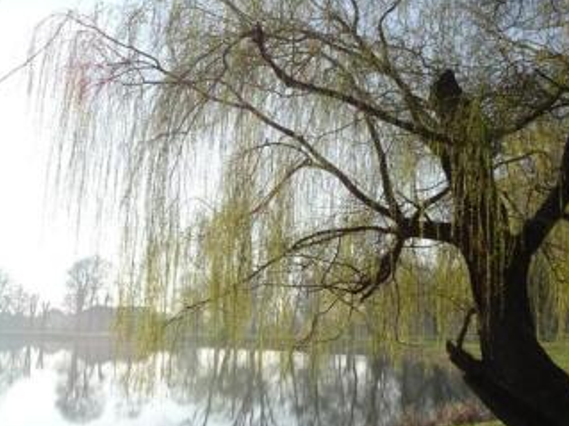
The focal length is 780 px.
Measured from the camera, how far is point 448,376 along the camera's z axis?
21588 millimetres

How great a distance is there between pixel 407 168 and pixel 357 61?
866 millimetres

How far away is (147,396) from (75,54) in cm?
234

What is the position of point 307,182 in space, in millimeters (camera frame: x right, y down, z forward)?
(154, -200, 5089)

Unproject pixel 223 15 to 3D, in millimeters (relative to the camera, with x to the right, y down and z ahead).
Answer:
(-426, -1394, 5443)

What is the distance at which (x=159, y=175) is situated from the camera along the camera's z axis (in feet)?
16.5

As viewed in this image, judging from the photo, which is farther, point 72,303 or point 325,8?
point 72,303

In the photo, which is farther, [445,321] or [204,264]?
[445,321]

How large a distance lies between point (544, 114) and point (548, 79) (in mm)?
411

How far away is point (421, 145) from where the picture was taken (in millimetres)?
5273

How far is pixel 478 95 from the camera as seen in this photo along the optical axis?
4.91 meters

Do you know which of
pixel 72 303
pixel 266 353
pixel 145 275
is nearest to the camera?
pixel 145 275

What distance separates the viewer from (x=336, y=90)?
17.0ft

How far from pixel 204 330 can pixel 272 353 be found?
28.2 inches

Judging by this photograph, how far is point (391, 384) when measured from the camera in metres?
20.6

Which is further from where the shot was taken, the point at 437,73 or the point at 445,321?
the point at 445,321

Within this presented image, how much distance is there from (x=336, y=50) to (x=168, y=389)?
261cm

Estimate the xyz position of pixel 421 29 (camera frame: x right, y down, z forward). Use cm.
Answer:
(103, -138, 567)

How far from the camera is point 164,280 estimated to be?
5013 millimetres

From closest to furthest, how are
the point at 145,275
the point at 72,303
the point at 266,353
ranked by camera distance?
the point at 145,275, the point at 266,353, the point at 72,303

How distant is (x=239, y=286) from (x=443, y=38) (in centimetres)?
230

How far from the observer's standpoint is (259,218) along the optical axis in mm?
5092

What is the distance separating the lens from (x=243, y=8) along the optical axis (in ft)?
18.0
